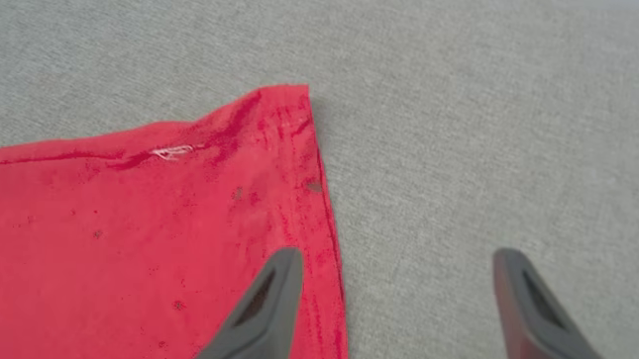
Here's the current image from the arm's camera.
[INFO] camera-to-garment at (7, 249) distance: 260 millimeters
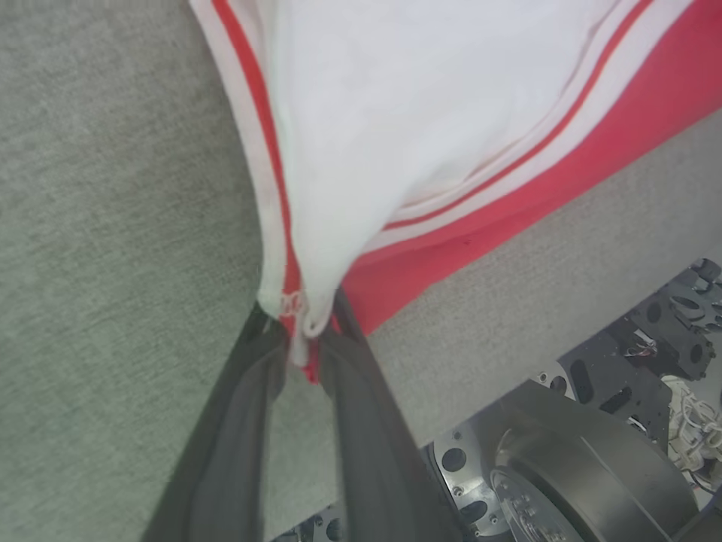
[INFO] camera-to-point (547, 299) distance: 140 millimeters
